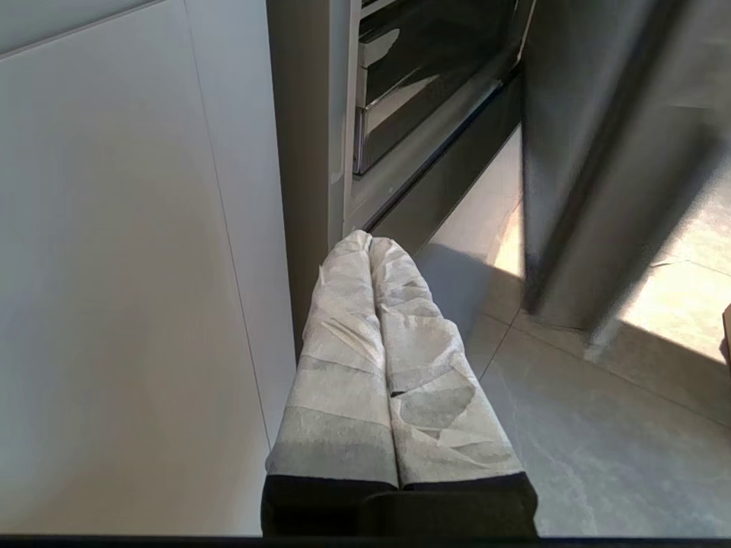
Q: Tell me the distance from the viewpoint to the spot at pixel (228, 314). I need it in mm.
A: 412 millimetres.
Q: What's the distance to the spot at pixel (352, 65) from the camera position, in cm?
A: 37.0 centimetres.
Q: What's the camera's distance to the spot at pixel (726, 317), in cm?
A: 138.9 centimetres.
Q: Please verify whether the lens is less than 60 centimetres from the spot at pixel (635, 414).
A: Nope.
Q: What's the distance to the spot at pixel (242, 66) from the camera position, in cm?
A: 30.8 centimetres.
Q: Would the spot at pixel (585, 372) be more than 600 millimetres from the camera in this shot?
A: Yep.
